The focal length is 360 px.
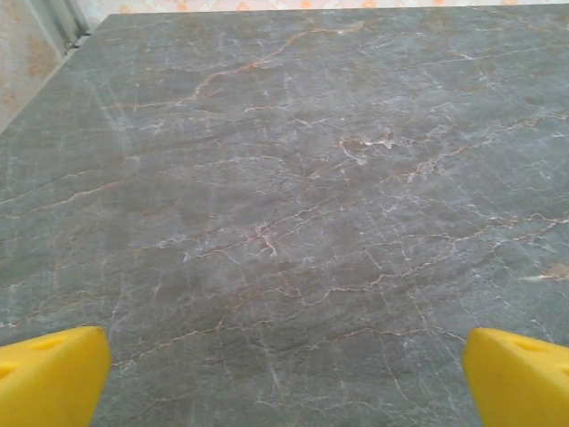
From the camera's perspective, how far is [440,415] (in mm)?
143

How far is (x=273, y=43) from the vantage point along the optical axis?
0.34 m

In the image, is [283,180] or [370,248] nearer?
[370,248]

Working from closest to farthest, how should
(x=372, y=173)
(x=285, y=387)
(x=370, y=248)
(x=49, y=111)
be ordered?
(x=285, y=387) → (x=370, y=248) → (x=372, y=173) → (x=49, y=111)

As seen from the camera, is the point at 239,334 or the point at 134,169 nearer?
the point at 239,334

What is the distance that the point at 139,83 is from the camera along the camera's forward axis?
0.31 meters

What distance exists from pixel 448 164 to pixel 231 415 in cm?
19.0

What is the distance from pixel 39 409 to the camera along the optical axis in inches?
2.74

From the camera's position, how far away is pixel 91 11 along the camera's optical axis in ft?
1.39

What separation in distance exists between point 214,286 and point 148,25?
33.4 centimetres

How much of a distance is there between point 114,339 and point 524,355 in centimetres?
16.6

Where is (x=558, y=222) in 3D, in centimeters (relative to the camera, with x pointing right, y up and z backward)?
(15.1, -0.5, -19.6)

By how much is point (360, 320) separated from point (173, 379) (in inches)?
3.51

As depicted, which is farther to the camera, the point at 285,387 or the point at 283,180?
the point at 283,180

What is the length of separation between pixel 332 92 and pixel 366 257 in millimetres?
154

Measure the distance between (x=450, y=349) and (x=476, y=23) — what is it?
1.067 ft

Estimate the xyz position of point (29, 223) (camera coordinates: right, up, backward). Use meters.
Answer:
(-0.159, -0.006, -0.219)

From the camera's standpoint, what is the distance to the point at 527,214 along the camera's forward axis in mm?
201

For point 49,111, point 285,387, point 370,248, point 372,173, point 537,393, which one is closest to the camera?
point 537,393

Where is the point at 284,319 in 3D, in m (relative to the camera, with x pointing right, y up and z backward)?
(0.000, -0.051, -0.171)

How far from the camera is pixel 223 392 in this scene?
0.15 m

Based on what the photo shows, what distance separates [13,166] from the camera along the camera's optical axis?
9.98 inches

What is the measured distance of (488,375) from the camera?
0.09 meters
